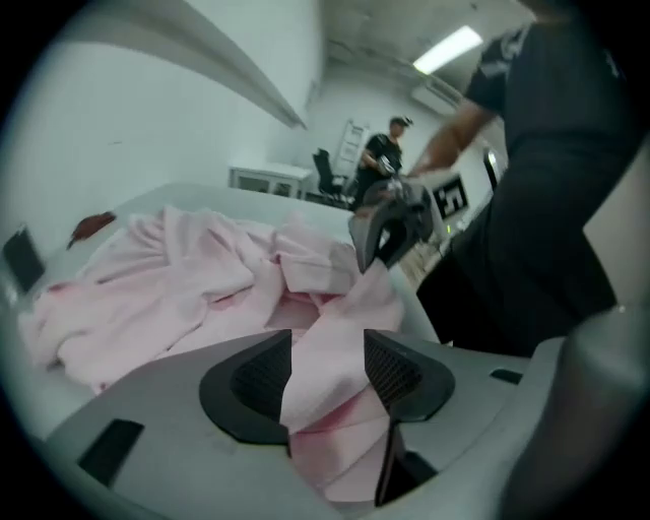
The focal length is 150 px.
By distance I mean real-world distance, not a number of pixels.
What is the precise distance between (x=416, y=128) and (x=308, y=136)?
2.337m

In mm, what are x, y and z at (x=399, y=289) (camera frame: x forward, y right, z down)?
(303, 149, 67)

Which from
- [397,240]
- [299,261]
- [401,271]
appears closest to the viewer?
[299,261]

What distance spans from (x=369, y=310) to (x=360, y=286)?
0.112ft

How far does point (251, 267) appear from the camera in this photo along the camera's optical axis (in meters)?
0.202

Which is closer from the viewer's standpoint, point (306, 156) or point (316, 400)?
point (316, 400)

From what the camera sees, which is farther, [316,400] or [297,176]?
[297,176]

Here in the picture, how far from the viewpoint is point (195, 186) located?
0.507m

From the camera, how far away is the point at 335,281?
0.207 metres

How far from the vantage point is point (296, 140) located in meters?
2.450

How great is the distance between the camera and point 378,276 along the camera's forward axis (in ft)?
0.657

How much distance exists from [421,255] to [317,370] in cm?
259.4

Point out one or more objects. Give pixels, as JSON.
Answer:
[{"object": "pink cloth", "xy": [183, 283]}]

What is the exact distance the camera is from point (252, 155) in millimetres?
1233

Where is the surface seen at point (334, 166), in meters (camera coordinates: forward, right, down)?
(2.981, 0.120, -1.972)

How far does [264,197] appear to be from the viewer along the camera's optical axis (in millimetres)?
540

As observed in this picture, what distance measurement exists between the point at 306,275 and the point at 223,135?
122.6 cm

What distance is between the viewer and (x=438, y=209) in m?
0.181
